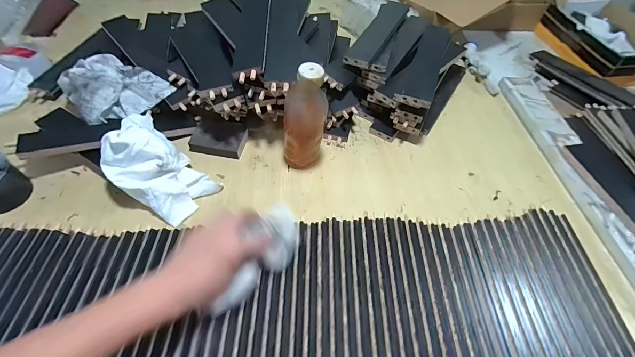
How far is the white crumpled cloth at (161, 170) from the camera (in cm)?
51.9
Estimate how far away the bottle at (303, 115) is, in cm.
53.3
